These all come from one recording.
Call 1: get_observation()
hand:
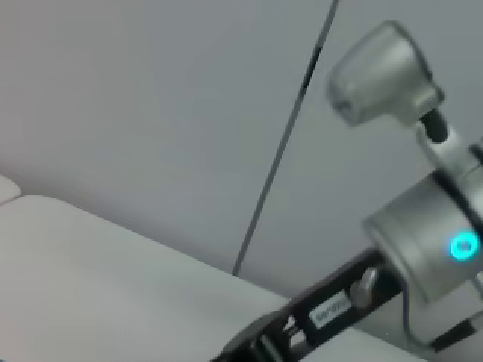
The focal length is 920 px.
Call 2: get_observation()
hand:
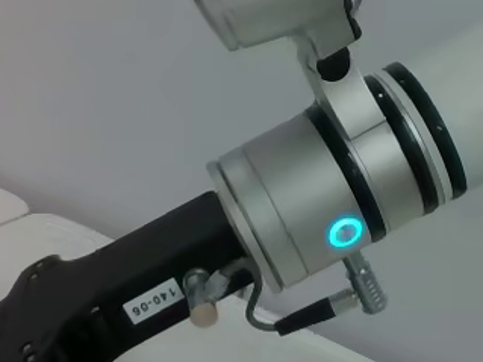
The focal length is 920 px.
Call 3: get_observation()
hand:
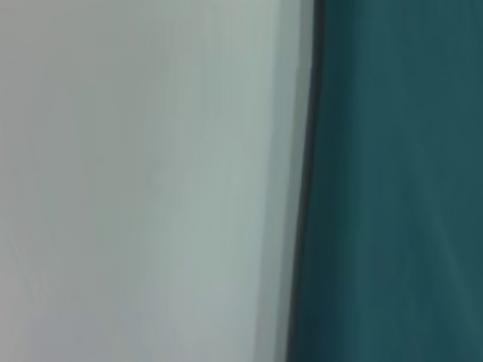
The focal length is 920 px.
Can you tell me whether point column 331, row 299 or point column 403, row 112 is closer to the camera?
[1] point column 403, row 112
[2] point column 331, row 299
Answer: 2
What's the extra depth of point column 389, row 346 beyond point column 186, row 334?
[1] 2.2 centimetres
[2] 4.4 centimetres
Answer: 2
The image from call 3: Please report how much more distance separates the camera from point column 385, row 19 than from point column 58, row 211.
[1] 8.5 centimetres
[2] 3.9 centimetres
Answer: 1
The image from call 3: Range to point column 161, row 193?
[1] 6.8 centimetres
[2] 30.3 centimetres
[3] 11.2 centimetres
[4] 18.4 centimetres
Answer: 4
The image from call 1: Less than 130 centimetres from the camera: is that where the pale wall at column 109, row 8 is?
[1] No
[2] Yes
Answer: 2
